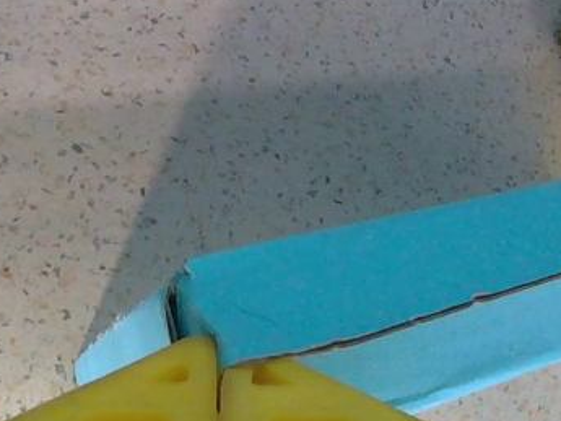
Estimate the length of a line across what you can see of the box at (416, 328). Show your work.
True size ≈ 3.8 cm
Edge pixels: (393, 217), (432, 405)
Apparent size = √((432 - 393)² + (405 - 217)²) = 192 px
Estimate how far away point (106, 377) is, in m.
0.078
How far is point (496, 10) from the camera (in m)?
0.339
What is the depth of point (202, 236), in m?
0.242
